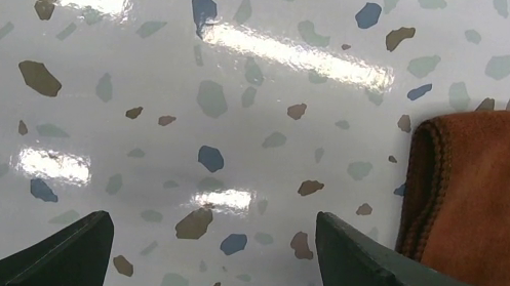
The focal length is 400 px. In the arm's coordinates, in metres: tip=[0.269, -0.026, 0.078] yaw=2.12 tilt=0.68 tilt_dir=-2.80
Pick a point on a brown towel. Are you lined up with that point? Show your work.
Brown towel: pixel (479, 201)
Spot straight below the gripper: (196, 177)
Gap right in the image ≈ 0.164 m
Gap up in the image ≈ -0.017 m
Image right, in the arm's axes = (cos(yaw), sin(yaw)) = (cos(2.12), sin(2.12)) = (-0.522, 0.853)
Image up, in the arm's axes = (-sin(yaw), cos(yaw)) = (-0.853, -0.522)
Move = gap right × image right + gap up × image up = 0.164 × (-0.522, 0.853) + (-0.017) × (-0.853, -0.522) = (-0.071, 0.149) m
Goal = tip + move = (0.269, -0.026) + (-0.071, 0.149) = (0.198, 0.123) m
Length of the move = √((-0.071)² + 0.149²) = 0.165 m
Lined up (within 0.02 m)? 0.165 ≥ 0.02, so no
